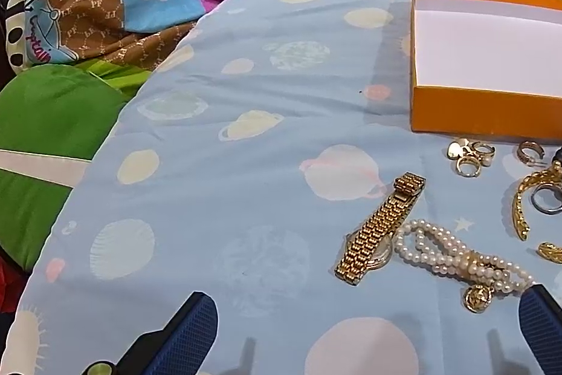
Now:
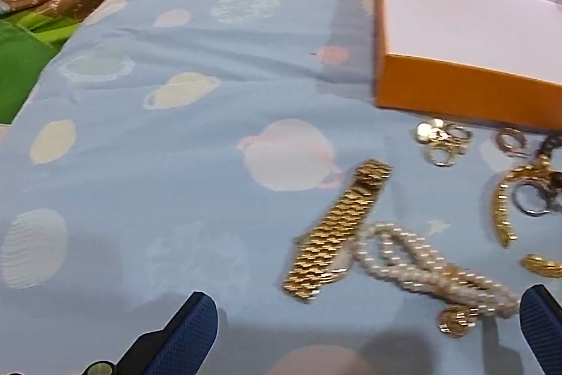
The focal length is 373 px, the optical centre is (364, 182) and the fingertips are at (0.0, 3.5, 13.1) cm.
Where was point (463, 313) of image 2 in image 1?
[483, 291]
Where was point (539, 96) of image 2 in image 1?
[555, 111]
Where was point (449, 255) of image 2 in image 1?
[471, 245]
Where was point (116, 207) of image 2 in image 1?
[197, 216]
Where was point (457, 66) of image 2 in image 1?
[479, 91]
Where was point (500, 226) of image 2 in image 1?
[518, 222]
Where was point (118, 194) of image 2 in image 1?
[199, 206]
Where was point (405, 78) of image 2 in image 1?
[435, 105]
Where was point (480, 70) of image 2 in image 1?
[500, 93]
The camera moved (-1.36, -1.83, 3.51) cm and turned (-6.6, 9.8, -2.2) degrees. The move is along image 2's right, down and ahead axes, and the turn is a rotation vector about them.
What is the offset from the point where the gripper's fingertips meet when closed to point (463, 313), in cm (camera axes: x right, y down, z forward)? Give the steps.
In image 1: (483, 291)
Lens distortion: noticeable, but triangulation still works here
Without the rotation = (483, 291) rotated by (6.6, -9.8, 2.2) degrees = (410, 245)
Disparity in y = 245 − 313 = -68 px
Pixels from centre = 245 − 182 = 63 px
Depth = (focal length × move down − pixels from centre × move ahead) / disparity = (373 × (-1.83) − 63 × 3.51) / (-68) = (-682.59 − 221.13) / (-68) = -903.72 / (-68) = 13.3 cm
Right of the camera ≈ 3.8 cm
Down from the camera ≈ 5.0 cm
Offset = (right, down, depth) − fingertips = (3.8, 5.0, 13.3) − (0.0, 3.5, 13.1) = (3.8, 1.5, 0.2) cm
Between the fingers? maybe
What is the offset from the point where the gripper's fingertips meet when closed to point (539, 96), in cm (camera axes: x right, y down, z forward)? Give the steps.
In image 1: (555, 111)
Lens distortion: noticeable, but triangulation still works here
Without the rotation = (555, 111) rotated by (6.6, -9.8, 2.2) degrees = (487, 78)
Disparity in x = 487 − 539 = -52 px
Pixels from centre = 487 − 364 = 123 px
Depth = (focal length × move right − pixels from centre × move ahead) / disparity = (373 × (-1.36) − 123 × 3.51) / (-52) = (-507.28 − 431.73) / (-52) = -939.01 / (-52) = 18.1 cm
Right of the camera ≈ 9.4 cm
Down from the camera ≈ -4.6 cm
Offset = (right, down, depth) − fingertips = (9.4, -4.6, 18.1) − (0.0, 3.5, 13.1) = (9.4, -8.1, 5.0) cm
Between the fingers? no
